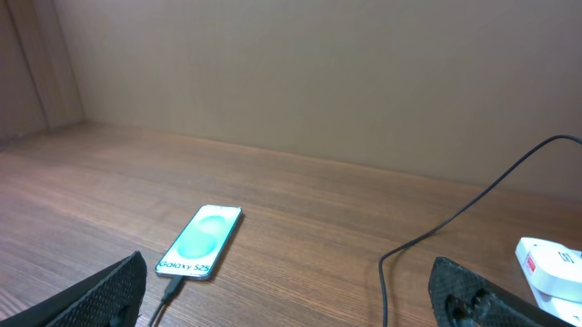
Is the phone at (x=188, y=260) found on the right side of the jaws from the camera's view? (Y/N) N
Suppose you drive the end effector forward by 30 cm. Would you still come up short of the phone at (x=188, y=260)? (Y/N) N
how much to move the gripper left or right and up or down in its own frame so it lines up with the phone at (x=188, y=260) 12.3 cm to the left, 18.6 cm down
